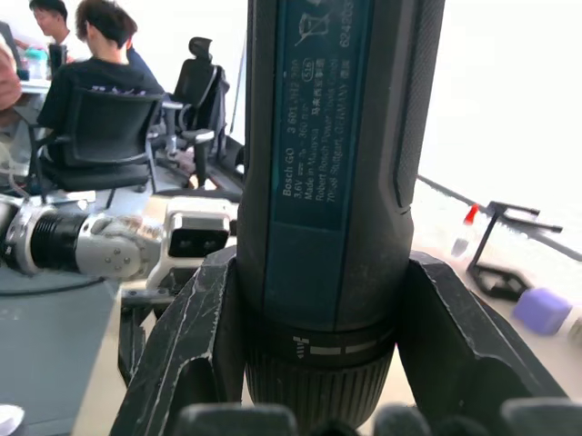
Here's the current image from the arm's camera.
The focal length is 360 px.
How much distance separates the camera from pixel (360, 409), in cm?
8.5 cm.
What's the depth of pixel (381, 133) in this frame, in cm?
6.0 cm.
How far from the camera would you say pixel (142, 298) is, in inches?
9.7 in.
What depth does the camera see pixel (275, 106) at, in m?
0.062 m.
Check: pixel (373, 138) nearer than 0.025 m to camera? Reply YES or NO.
NO.
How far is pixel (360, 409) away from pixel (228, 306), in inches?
1.7 in.
